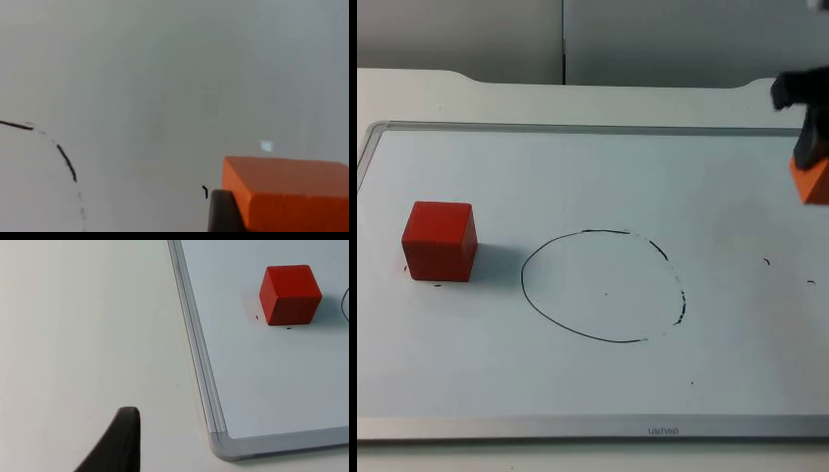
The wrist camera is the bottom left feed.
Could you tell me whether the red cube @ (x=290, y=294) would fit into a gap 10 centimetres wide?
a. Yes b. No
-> a
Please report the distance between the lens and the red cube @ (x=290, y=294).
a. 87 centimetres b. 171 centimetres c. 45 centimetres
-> c
